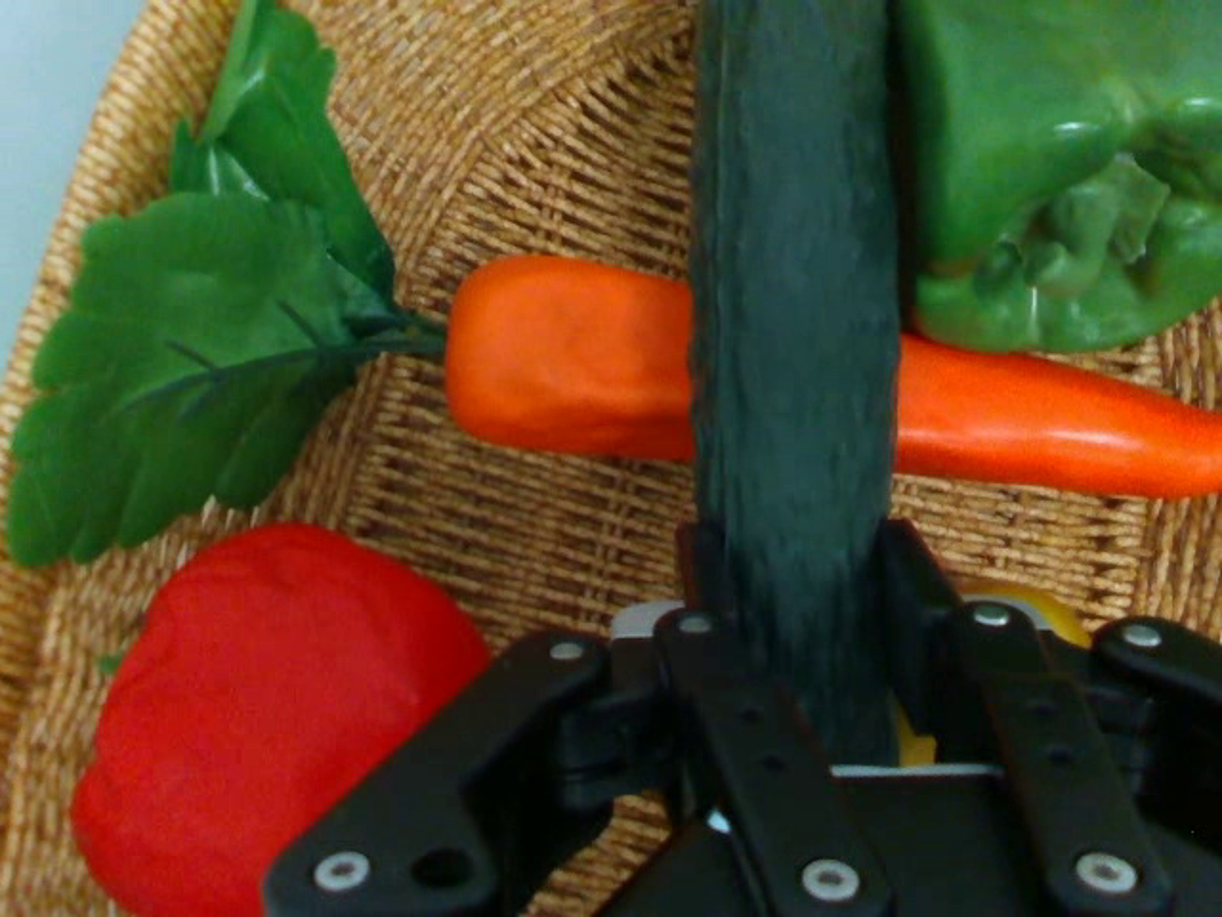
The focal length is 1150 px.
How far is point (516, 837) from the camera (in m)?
0.131
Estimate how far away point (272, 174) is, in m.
0.234
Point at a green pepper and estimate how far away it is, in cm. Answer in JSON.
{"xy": [1041, 161], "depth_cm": 20.3}
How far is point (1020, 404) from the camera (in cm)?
24.4
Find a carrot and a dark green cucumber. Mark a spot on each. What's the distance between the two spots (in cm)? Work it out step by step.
Carrot: at (575, 365), depth ≈ 24.5 cm
Dark green cucumber: at (793, 383), depth ≈ 19.0 cm
Gap across the image ≈ 3.8 cm
Depth gap = 24.5 - 19.0 = 5.5 cm
Straight-line distance = √(gap across the image² + depth gap²) = √(3.8² + 5.5²) = 6.7 cm
